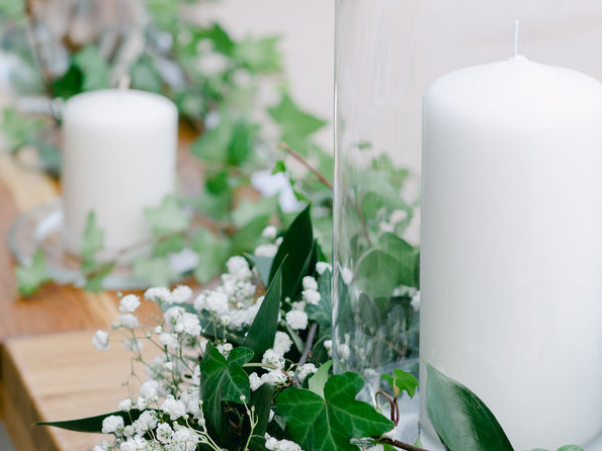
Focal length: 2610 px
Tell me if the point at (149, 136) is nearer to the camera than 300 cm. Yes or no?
Yes.
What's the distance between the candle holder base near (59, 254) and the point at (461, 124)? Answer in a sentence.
The real-world distance between the candle holder base near (59, 254) and the point at (461, 124) is approximately 37.3 cm.
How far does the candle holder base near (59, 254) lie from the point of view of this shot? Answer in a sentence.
The distance between the lens and the candle holder base near (59, 254) is 142.7 cm.
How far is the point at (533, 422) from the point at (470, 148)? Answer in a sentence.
The real-world distance between the point at (533, 422) and the point at (470, 148) is approximately 12.6 cm.
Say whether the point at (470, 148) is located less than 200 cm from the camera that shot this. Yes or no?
Yes.
